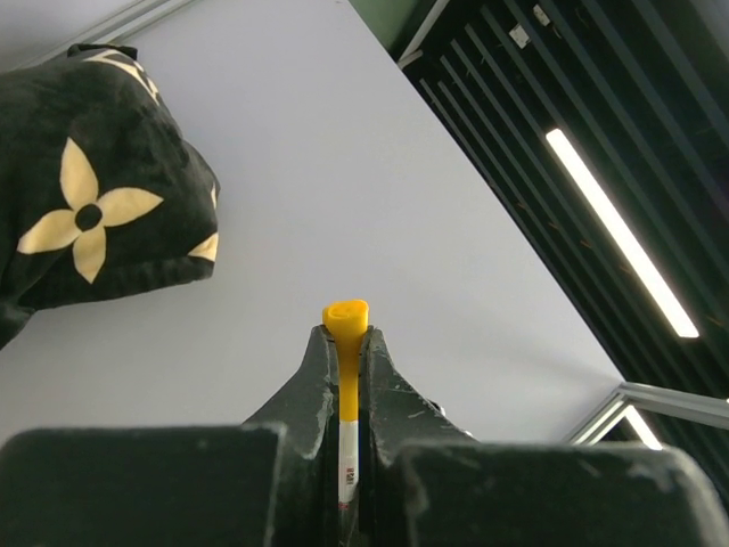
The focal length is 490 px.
- What's the straight distance from the spot at pixel (564, 283) over to the spot at pixel (613, 356), in mm?
- approximately 536 mm
- Find the distance between the spot at pixel (22, 252) and the camera. Measure in mm.
- approximately 533 mm
- Compute the depth of the spot at pixel (576, 263) in camera coordinates. Measure in mm.
- approximately 2768 mm
- Let me check the distance from the spot at pixel (22, 252) to the spot at pixel (97, 385). Measure in mm.
- approximately 273 mm
